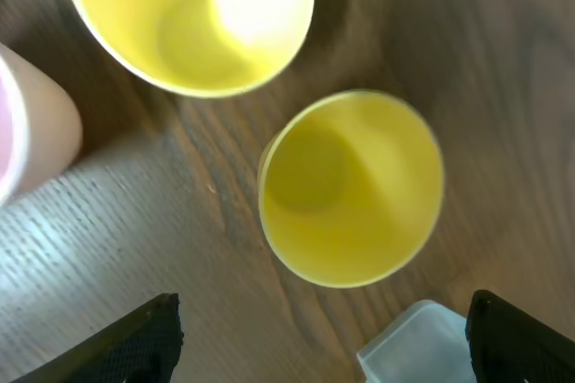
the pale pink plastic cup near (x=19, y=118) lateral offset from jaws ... left: 3 in
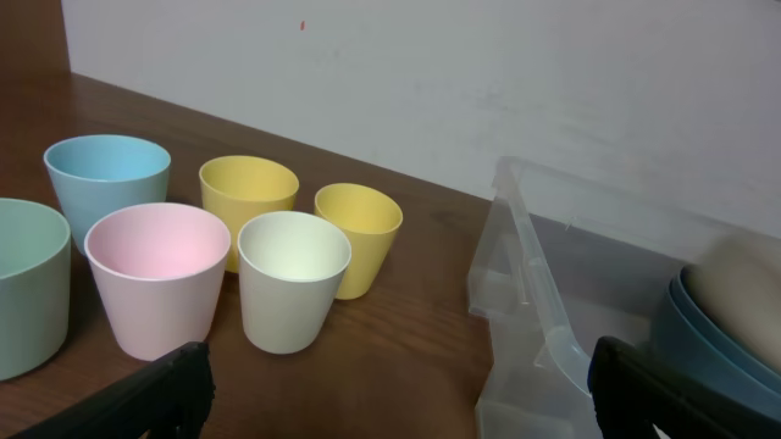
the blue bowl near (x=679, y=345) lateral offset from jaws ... right: 9 in
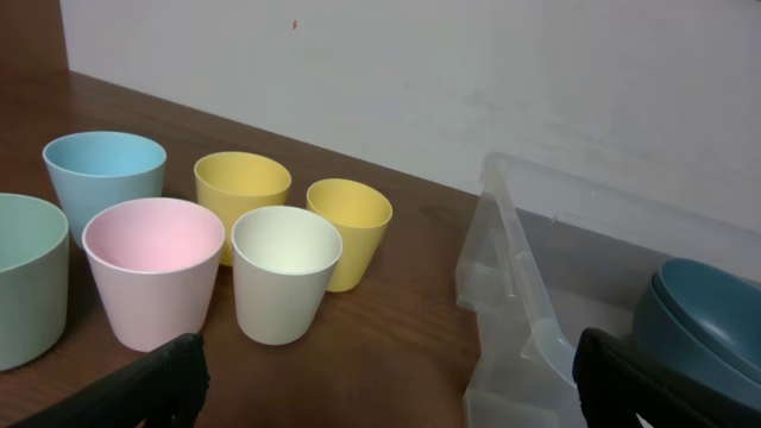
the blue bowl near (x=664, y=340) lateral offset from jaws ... right: 9 in
